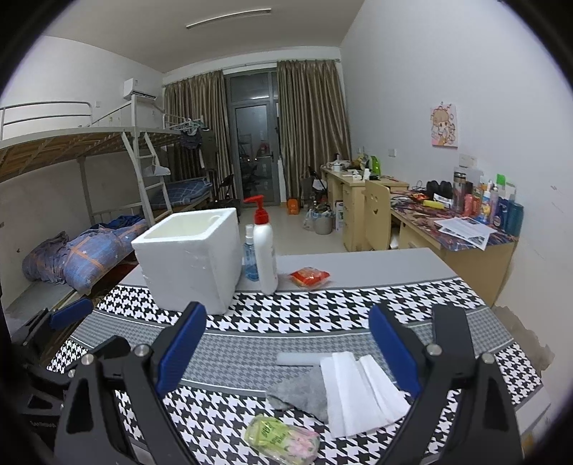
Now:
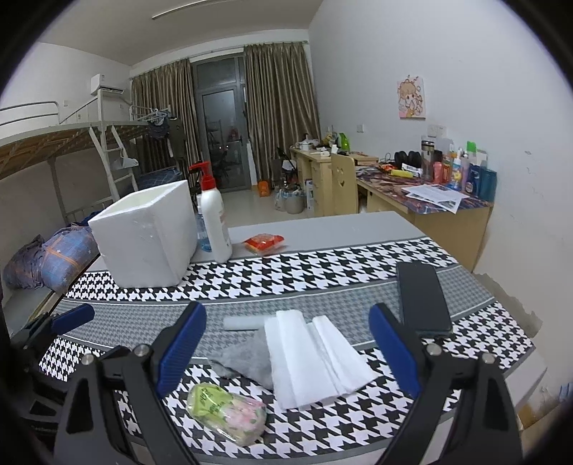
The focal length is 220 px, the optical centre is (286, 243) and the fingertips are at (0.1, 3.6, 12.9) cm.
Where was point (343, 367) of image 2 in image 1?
[386, 402]
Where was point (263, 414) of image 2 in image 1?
[317, 442]
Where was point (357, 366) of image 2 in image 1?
[396, 401]
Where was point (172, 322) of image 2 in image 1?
[222, 353]
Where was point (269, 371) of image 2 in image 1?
[324, 406]
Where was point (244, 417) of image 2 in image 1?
[303, 446]
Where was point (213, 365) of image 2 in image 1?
[270, 398]
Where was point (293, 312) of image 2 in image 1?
[347, 354]
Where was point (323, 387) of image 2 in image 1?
[370, 419]
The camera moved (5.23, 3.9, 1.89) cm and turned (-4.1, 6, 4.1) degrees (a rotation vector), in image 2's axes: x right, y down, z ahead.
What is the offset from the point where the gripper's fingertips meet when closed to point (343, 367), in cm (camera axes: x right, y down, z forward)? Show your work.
Same point in image 1: (386, 402)
Lens distortion: too large to triangulate
Depth by eye ≈ 20.1 cm
Right of the camera ≈ 6.0 cm
Down from the camera ≈ 13.1 cm
From the fingertips = (right, down, depth) - fingertips = (6.0, 13.1, 20.1) - (0.1, 3.6, 12.9) = (5.9, 9.5, 7.2) cm
Between the fingers? no
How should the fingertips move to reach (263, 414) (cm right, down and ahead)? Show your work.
Same point in image 1: (317, 442)
Lens distortion: too large to triangulate
Depth by eye ≈ 15.9 cm
Right of the camera ≈ -2.2 cm
Down from the camera ≈ 16.0 cm
From the fingertips = (right, down, depth) - fingertips = (-2.2, 16.0, 15.9) - (0.1, 3.6, 12.9) = (-2.3, 12.4, 3.0) cm
Between the fingers? no
